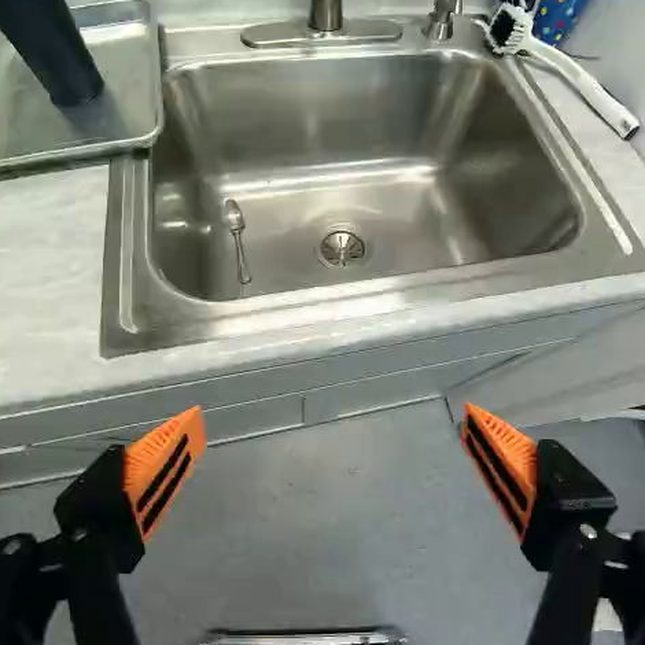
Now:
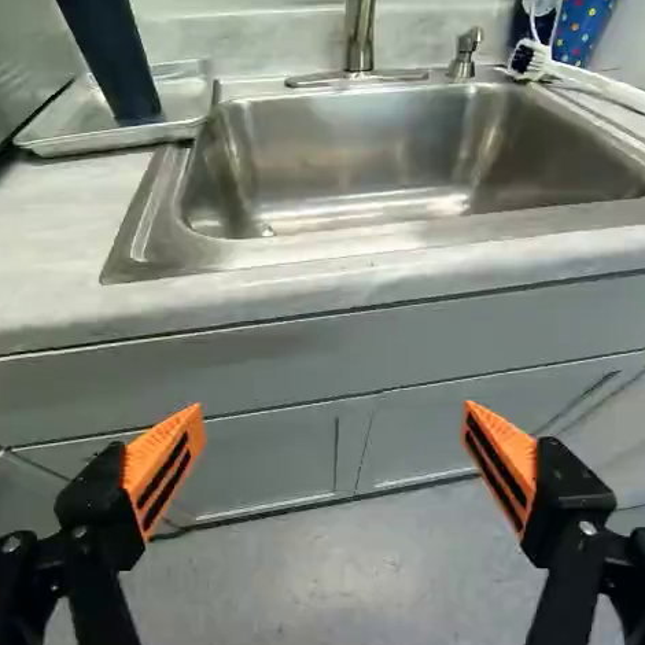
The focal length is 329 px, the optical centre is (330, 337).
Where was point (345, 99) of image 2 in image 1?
[311, 65]
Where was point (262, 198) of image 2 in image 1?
[225, 167]
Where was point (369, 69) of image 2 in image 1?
[337, 28]
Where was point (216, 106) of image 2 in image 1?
[165, 76]
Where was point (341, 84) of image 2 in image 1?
[306, 45]
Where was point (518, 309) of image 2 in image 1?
[447, 341]
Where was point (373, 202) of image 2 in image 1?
[340, 171]
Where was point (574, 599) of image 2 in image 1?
on the gripper
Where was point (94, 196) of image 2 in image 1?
[63, 238]
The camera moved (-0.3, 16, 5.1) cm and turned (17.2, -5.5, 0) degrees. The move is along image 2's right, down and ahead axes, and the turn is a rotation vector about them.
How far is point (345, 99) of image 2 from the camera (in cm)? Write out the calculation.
In image 1: (311, 65)
Lens distortion: small
Corrected for the turn = (311, 65) rotated by (-17.2, 5.5, 0) degrees = (343, 202)
Disparity in y = 202 − 99 = 103 px
Pixels from centre = 202 − 337 = -135 px
Depth = (focal length × move down − pixels from centre × move ahead) ÷ disparity = (329 × 16 − (-135) × 5.1) ÷ 103 = (5264 − (-688.5)) ÷ 103 = 5952.5 ÷ 103 = 57.8 cm
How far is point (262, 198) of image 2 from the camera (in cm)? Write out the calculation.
In image 1: (225, 167)
Lens distortion: small
Corrected for the turn = (225, 167) rotated by (-17.2, 5.5, 0) degrees = (267, 281)
Disparity in y = 281 − 198 = 83 px
Pixels from centre = 281 − 337 = -56 px
Depth = (focal length × move down − pixels from centre × move ahead) ÷ disparity = (329 × 16 − (-56) × 5.1) ÷ 83 = (5264 − (-285.6)) ÷ 83 = 5549.6 ÷ 83 = 66.9 cm
